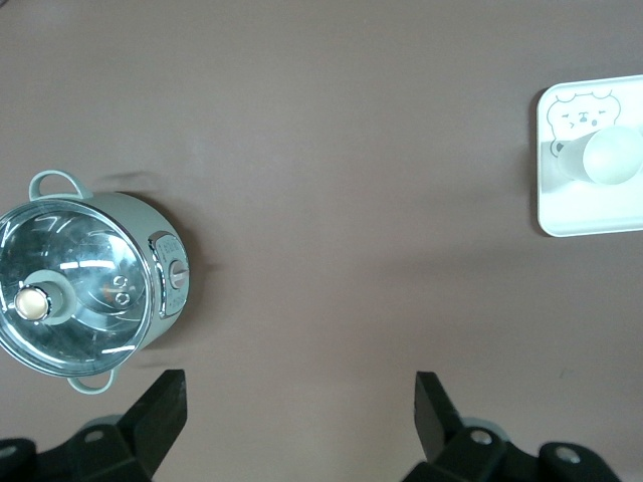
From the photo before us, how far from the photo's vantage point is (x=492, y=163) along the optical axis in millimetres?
582

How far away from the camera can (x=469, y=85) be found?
1.858 feet

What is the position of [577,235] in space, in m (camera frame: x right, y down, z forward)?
(0.386, -0.015, 0.591)

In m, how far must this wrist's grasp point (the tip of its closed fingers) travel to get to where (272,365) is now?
0.51

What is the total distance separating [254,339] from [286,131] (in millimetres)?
341

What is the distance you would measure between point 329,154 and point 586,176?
1.153 feet

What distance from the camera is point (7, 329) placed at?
520 mm

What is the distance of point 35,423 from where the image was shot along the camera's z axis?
2.281ft

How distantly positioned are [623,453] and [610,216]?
40.0cm

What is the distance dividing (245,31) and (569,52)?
0.47 m

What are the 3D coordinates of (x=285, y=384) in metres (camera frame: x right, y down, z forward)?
(-0.066, 0.234, 0.656)

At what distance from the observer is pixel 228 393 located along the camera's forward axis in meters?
0.67

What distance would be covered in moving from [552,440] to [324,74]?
0.70 metres

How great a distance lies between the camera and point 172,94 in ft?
1.94

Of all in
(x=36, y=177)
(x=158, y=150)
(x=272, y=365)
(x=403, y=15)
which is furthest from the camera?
(x=272, y=365)

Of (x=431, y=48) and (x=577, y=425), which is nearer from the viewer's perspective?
(x=431, y=48)

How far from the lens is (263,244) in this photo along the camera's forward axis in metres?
0.62

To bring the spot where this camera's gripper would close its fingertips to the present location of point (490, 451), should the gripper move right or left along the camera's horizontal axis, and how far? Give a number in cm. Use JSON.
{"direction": "right", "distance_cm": 5.4}

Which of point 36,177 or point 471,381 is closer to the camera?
point 36,177

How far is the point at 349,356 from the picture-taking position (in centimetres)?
64.2

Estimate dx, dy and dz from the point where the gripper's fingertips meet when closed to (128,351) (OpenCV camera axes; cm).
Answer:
(-26.1, 8.5, 36.9)

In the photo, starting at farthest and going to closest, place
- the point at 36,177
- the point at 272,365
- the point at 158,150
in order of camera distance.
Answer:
the point at 272,365
the point at 158,150
the point at 36,177

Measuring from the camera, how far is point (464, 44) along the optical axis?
0.56 m

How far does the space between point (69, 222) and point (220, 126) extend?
25.9 centimetres

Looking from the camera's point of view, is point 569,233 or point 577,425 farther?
point 577,425

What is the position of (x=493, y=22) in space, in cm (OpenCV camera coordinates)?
(24.1, -31.8, 55.1)

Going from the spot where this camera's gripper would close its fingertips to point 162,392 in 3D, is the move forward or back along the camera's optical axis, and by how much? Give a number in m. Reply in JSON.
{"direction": "back", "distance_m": 0.032}
